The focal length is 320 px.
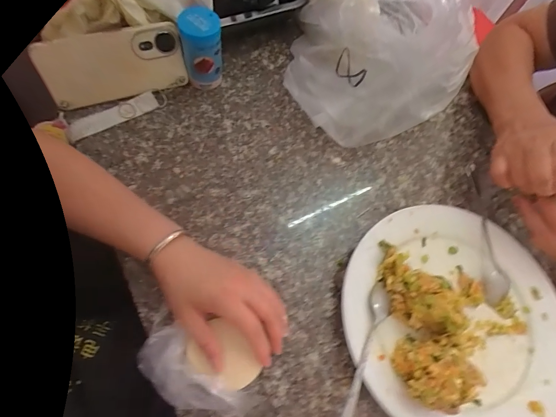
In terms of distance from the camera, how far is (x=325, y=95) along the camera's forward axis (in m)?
0.439

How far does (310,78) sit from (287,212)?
175 mm

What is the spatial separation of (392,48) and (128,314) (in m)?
0.460

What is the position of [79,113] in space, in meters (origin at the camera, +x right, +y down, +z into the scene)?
(-0.254, -0.122, 0.414)

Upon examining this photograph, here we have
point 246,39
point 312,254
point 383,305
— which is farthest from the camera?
point 246,39

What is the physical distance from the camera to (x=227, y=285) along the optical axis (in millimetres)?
294

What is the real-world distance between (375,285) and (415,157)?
20.1 cm

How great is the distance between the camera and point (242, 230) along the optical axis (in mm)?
379

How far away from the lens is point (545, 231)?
1.171 feet

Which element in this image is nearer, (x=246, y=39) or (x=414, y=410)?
(x=414, y=410)

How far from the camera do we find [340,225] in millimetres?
397

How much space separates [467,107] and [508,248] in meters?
0.233

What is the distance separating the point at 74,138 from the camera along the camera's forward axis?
40.9cm

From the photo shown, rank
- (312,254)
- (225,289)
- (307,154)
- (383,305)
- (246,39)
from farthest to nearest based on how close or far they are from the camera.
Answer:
(246,39) → (307,154) → (312,254) → (383,305) → (225,289)

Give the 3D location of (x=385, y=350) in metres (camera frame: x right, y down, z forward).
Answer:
(0.111, 0.146, 0.331)

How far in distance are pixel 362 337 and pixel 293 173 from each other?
0.209 m

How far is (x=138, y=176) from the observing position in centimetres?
39.1

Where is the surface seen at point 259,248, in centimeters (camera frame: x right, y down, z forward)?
(-2.1, 4.6, 37.3)

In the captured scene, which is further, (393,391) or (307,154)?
(307,154)

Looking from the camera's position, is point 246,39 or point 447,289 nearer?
point 447,289

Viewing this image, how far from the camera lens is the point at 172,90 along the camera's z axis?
442mm

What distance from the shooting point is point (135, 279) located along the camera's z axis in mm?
343

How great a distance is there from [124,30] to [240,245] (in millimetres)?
291
